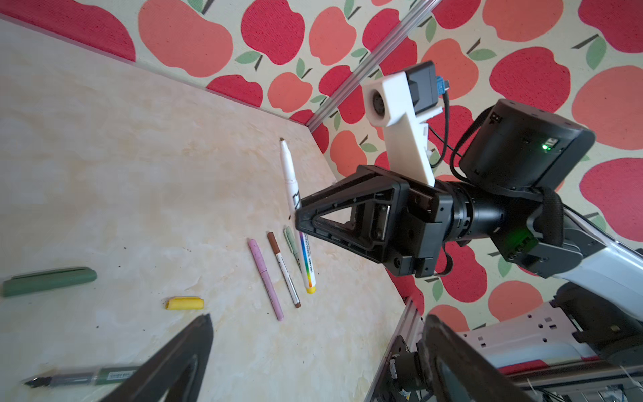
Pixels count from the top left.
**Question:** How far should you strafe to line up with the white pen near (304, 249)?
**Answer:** 8 millimetres left, roughly.

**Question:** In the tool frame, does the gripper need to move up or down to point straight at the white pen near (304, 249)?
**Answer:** To aim directly at the white pen near (304, 249), the end effector must shift, in its own frame, down.

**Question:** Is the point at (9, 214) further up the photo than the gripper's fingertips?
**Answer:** Yes.

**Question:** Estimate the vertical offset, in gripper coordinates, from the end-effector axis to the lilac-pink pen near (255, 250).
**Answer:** Shift 174 millimetres down.

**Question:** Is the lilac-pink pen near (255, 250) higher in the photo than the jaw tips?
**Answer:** Yes.

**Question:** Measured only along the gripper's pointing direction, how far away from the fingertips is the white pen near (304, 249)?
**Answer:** 90 millimetres forward.

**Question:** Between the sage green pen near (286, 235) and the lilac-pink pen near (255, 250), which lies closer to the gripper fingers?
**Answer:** The lilac-pink pen is closer.

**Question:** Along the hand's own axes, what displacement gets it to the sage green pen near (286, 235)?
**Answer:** You'd move 60 millimetres left, 202 millimetres down and 341 millimetres forward.

